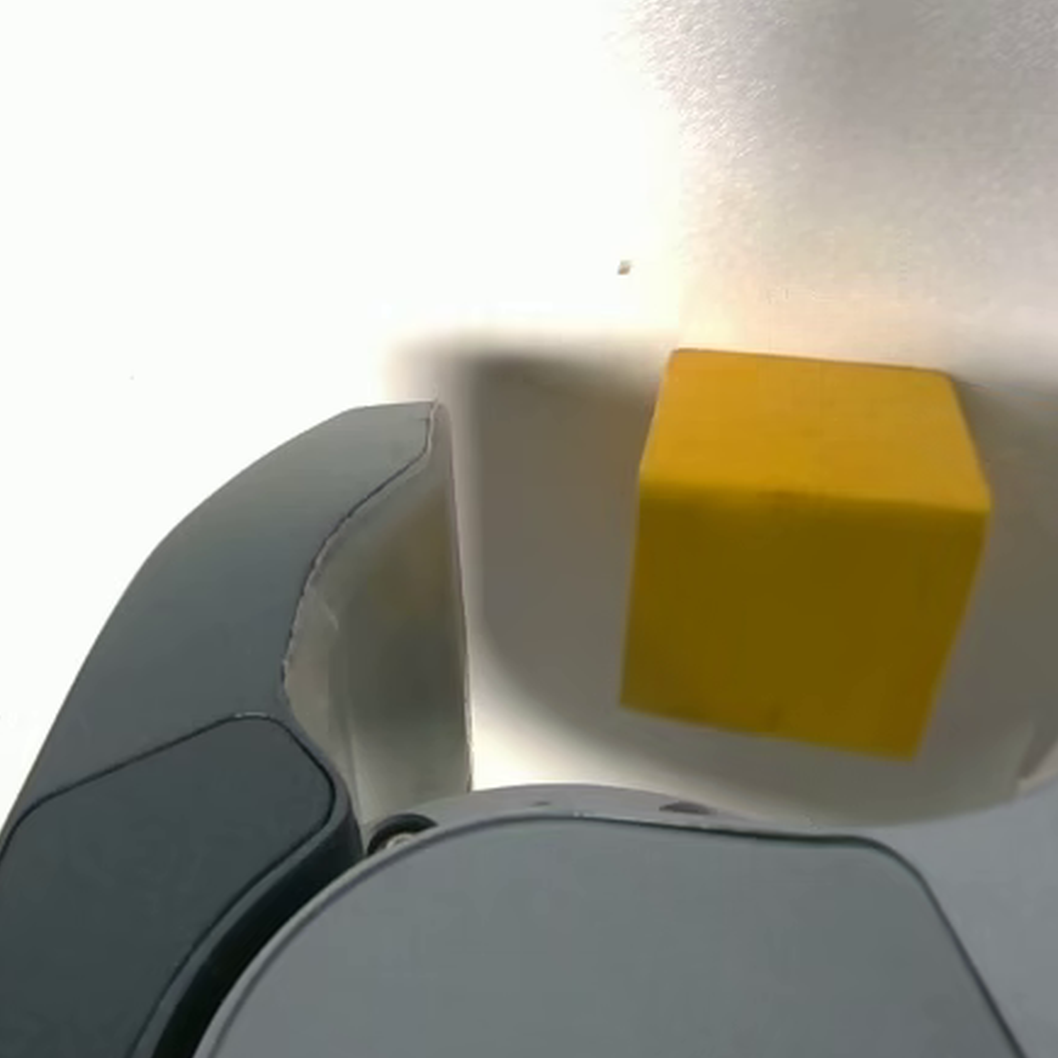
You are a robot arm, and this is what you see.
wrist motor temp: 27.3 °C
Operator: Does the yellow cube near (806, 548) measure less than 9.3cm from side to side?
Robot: Yes.
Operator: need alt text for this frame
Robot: A yellow cube on a pale, brightly lit surface in front of a grey gripper.
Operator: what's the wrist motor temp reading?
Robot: The wrist motor is reading 27.3 °C.
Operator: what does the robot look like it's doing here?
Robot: Probably grasping or placing a cube
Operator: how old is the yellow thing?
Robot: Can't tell from the photo
